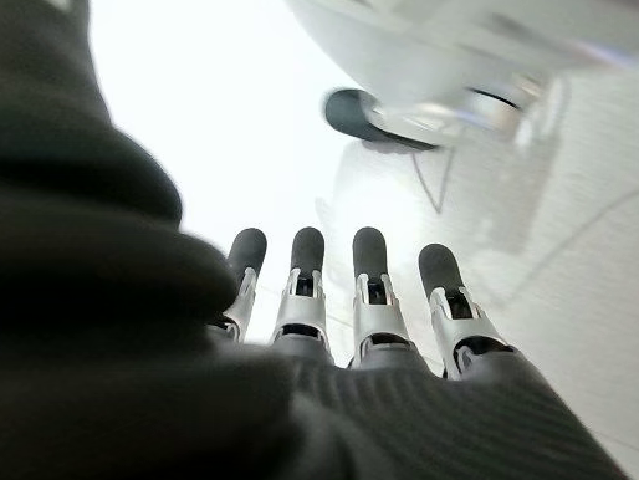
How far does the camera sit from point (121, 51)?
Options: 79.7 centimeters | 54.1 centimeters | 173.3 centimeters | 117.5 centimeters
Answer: 54.1 centimeters
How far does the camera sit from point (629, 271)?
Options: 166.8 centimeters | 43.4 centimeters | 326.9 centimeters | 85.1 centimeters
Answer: 43.4 centimeters
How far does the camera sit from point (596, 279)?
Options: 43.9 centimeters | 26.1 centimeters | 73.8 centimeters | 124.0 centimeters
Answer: 43.9 centimeters
